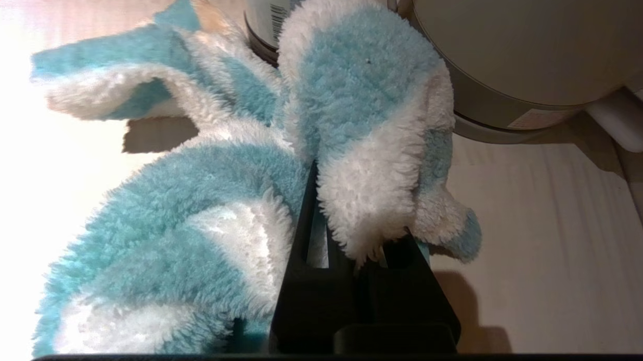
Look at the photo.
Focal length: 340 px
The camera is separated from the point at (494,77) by 17.3cm.
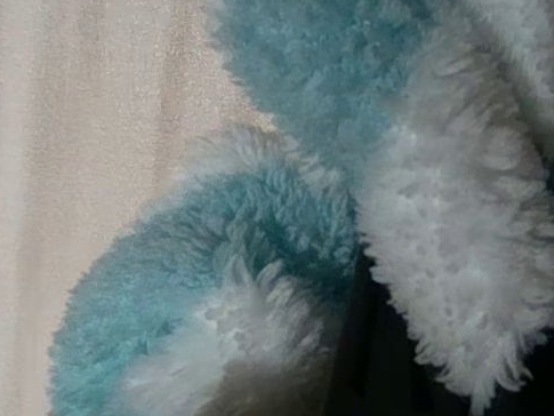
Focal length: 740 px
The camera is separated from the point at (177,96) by 18.0cm.
